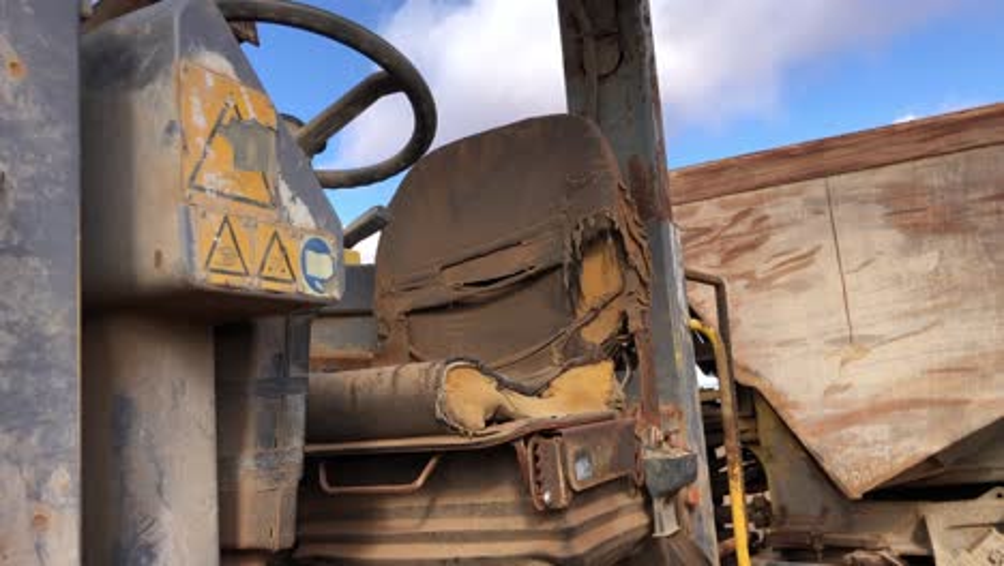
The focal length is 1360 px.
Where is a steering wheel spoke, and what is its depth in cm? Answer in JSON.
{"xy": [344, 110], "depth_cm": 179.0}
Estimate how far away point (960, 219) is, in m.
2.680
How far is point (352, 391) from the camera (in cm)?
171.7
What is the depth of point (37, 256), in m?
1.140
